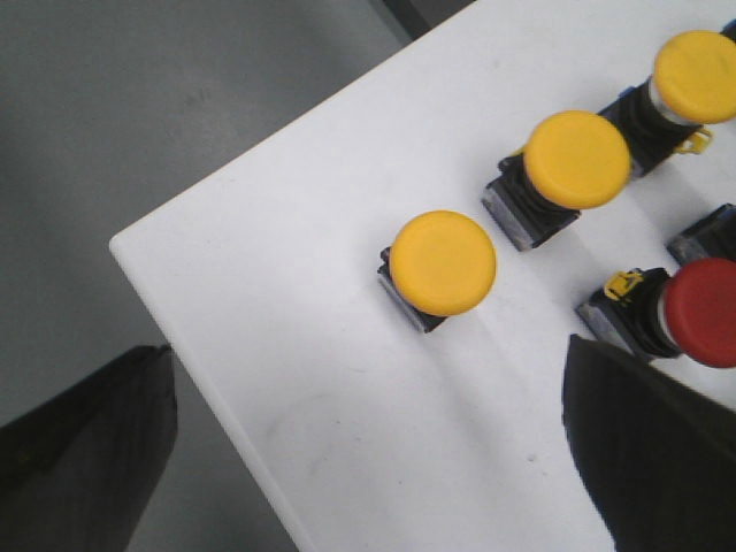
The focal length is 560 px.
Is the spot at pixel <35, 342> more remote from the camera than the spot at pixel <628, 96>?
Yes.
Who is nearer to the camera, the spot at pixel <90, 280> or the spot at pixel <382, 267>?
spot at pixel <382, 267>
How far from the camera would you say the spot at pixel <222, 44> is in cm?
114.6
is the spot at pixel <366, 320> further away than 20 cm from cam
Yes.
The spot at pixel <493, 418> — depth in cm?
26.2
